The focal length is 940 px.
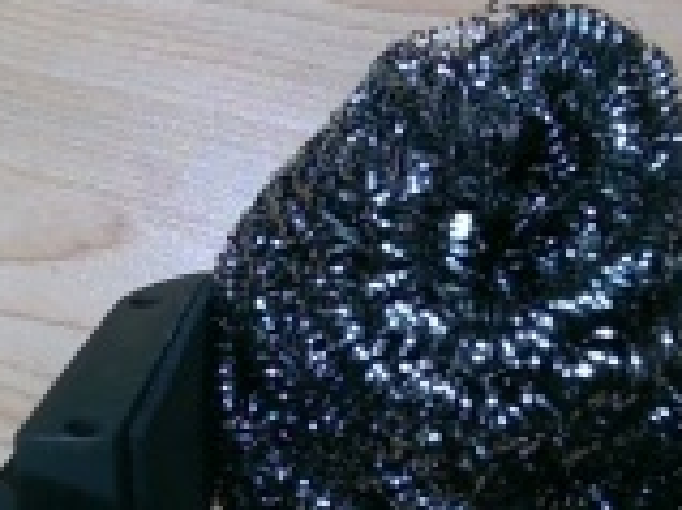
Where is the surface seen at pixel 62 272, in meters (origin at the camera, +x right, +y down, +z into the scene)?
(-0.042, 0.003, 0.144)

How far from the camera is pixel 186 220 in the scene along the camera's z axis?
14.4 centimetres

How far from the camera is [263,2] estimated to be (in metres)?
0.16

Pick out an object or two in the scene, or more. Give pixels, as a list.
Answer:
- steel wool scourer (469, 336)

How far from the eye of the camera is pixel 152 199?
14.7cm

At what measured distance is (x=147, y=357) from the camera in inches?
3.24

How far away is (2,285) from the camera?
5.70 inches

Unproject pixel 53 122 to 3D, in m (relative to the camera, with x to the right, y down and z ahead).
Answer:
(-0.047, -0.022, 0.157)

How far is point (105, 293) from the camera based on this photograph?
14.1cm

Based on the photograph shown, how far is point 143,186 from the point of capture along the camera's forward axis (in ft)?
0.49

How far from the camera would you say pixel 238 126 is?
0.493ft
